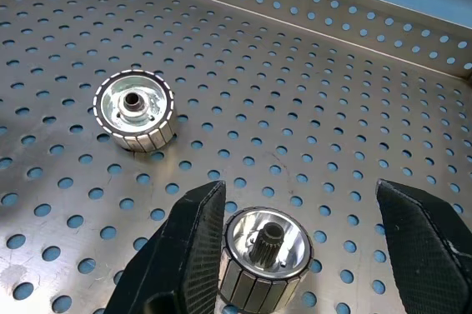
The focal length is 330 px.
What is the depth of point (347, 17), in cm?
26.6
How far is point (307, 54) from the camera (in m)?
0.25
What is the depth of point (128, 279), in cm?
6.3
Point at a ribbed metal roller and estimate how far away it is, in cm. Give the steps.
Location: (134, 101)
Edge pixels: (93, 111), (174, 111)
Size in the image = 174 - 93 = 81 px
Real size: about 3.7 cm
Depth = focal length * real size / size in the image = 330 * 3.7 / 81 = 15.1 cm
